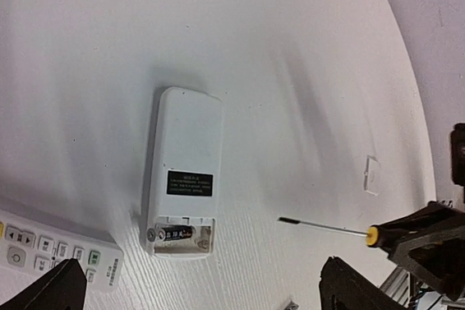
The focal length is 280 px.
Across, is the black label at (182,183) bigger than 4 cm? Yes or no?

no

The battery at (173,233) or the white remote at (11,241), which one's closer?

the white remote

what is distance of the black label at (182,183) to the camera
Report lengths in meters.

~0.205 m

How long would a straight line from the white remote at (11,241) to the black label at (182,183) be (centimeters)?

~12.9 cm

